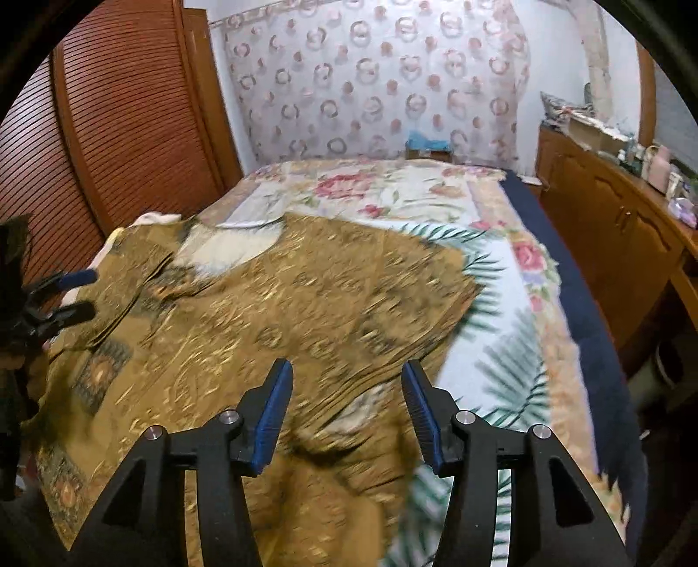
> depth from camera for the palm-leaf sheet at <502, 349>
Report lengths in inches.
7.5 inches.
> depth from camera for the spot at <262, 345>
Report lengths in inches.
8.7 inches.
> depth from camera for the spot at <319, 97>
Report lengths in inches.
60.1 inches.
> depth from camera for the spot at <313, 82>
Report lengths in inches.
56.8 inches.
> depth from camera for the spot at <434, 239>
Report lengths in inches.
11.9 inches.
> depth from camera for the spot at <500, 106>
Report lengths in inches.
49.3 inches.
> I'd like to know the distance between the palm-leaf sheet at <502, 349> and the spot at <348, 414>. Report lengths in inches.
5.2 inches.
> Depth to the spot at <348, 414>, please. Report lengths in inches.
6.8 inches.
